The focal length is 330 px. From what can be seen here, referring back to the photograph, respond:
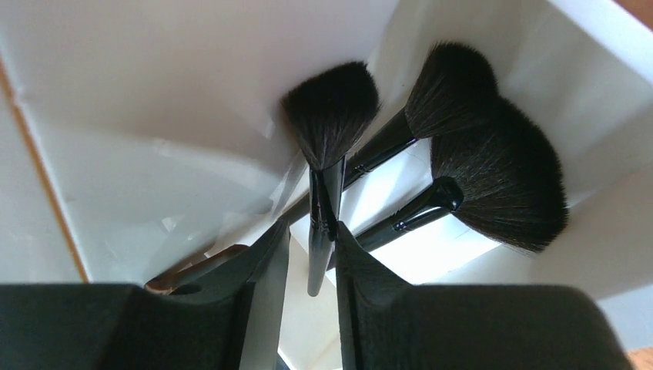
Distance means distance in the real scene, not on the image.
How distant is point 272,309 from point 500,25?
13.5cm

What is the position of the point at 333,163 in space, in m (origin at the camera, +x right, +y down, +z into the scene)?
(0.004, -0.009, 0.152)

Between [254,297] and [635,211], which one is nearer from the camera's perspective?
[254,297]

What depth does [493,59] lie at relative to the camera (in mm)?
136

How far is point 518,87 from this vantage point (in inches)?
5.32

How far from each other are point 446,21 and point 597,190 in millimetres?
93

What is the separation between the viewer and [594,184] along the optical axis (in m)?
0.132

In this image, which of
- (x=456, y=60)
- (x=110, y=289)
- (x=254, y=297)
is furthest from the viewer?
(x=456, y=60)

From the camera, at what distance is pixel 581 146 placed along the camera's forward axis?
0.130 meters

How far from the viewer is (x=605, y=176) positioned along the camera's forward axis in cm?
12.8

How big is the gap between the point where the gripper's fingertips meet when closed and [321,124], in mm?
46

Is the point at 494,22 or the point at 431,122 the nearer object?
the point at 494,22

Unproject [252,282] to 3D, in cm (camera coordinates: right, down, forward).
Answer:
(-1.7, 2.3, 7.8)

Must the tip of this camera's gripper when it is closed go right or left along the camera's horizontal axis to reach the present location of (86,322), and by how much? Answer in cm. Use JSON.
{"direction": "left", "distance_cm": 1.7}

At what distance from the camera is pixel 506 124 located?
0.462ft

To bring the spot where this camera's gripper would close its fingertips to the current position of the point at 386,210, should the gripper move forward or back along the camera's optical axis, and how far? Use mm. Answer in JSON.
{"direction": "forward", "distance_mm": 54}

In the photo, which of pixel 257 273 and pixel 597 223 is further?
pixel 597 223

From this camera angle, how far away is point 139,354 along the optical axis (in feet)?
0.120

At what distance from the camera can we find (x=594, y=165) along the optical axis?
0.129m

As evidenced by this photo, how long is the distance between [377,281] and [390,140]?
0.105 metres

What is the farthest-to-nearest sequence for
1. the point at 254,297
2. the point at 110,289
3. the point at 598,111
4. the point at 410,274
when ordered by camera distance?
the point at 410,274 → the point at 598,111 → the point at 254,297 → the point at 110,289

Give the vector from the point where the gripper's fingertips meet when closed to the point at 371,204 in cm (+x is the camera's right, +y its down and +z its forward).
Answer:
(3.6, -0.6, 5.8)

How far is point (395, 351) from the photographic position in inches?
1.49

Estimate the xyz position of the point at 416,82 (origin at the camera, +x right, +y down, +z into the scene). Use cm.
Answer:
(4.4, -4.8, 15.7)

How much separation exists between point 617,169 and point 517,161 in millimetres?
33

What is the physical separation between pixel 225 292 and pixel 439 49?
132 millimetres

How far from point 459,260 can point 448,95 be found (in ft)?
0.317
